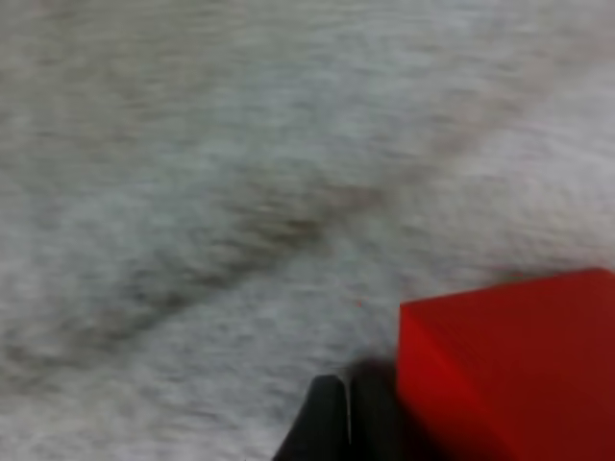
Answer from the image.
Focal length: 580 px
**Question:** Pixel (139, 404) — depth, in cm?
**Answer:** 12.8 centimetres

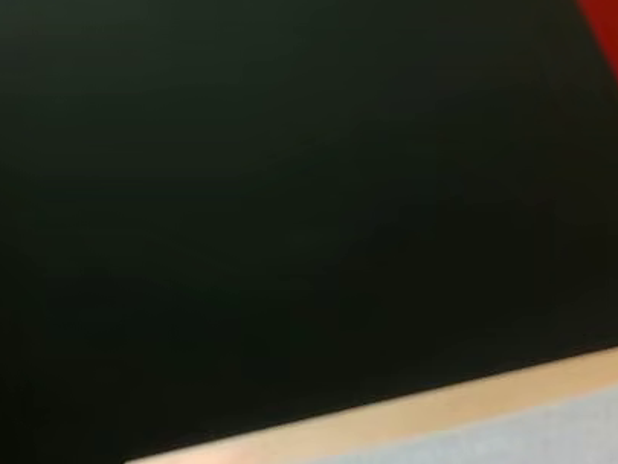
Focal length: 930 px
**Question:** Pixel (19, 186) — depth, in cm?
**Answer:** 91.2 centimetres

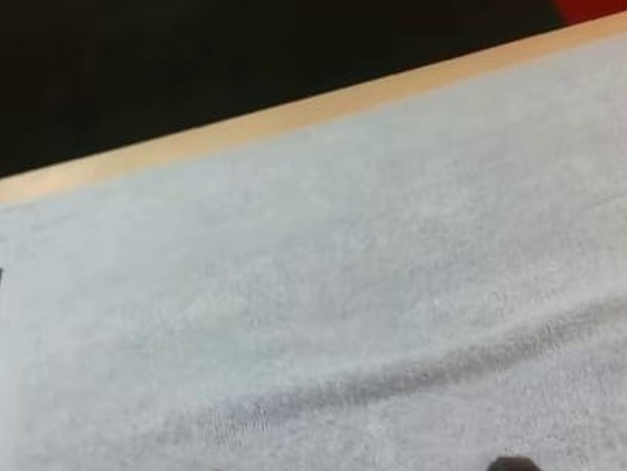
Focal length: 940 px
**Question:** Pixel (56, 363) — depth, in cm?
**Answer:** 57.5 centimetres

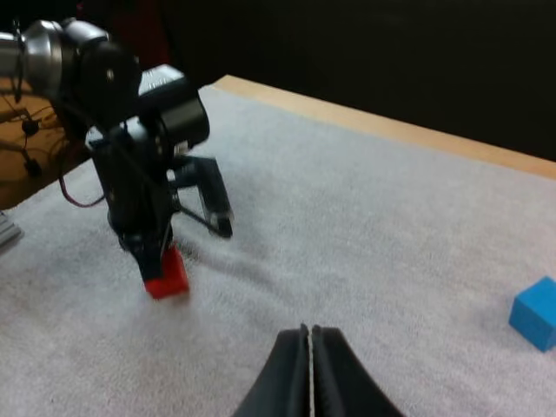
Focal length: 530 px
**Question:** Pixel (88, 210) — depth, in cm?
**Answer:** 71.1 centimetres

